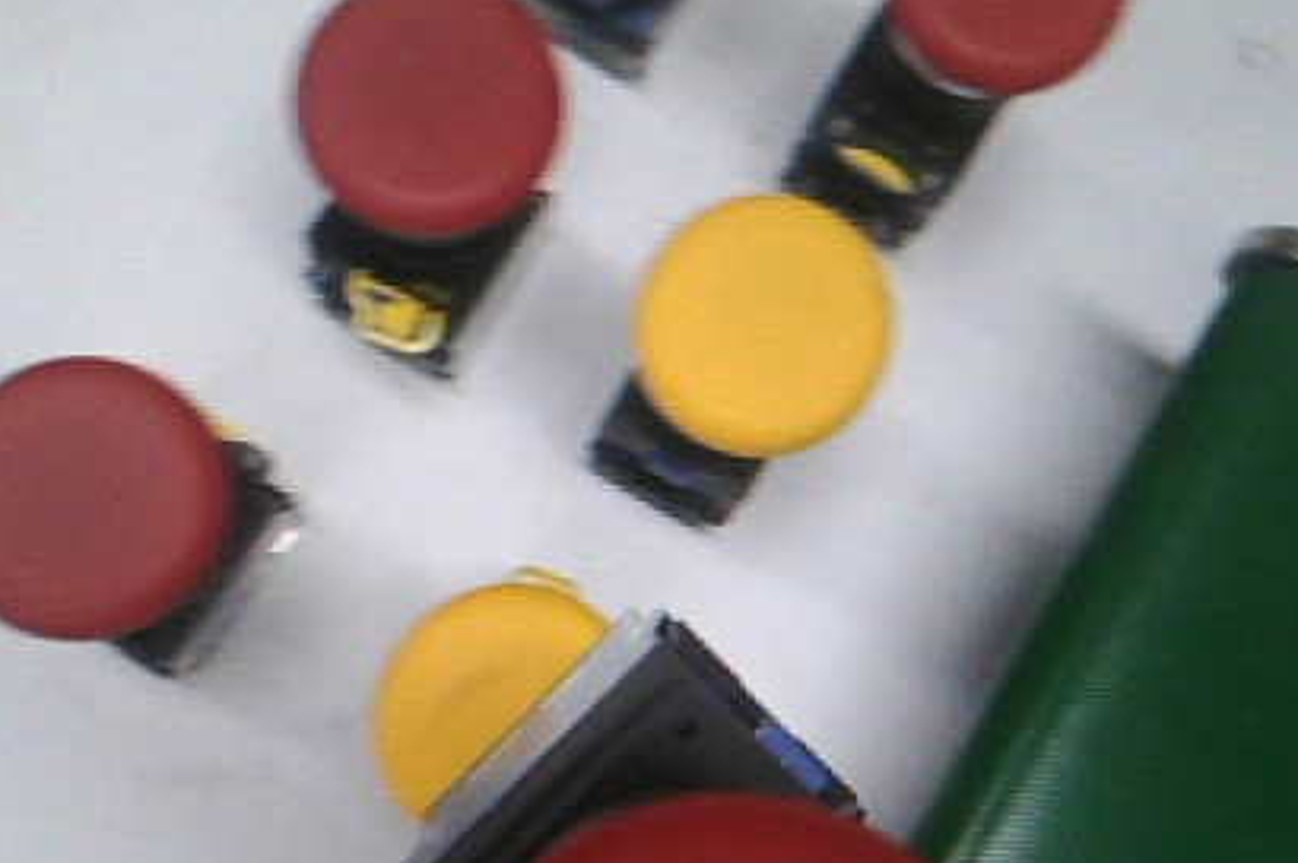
Of the red button @ (426, 87) or the yellow button @ (763, 322), which would a right-moving sweep hit last?
A: the red button
B: the yellow button
Answer:
B
Passing an item from the spot of the red button @ (426, 87) to the spot of the yellow button @ (763, 322), which image direction does it move: left or right?
A: left
B: right
Answer:
B
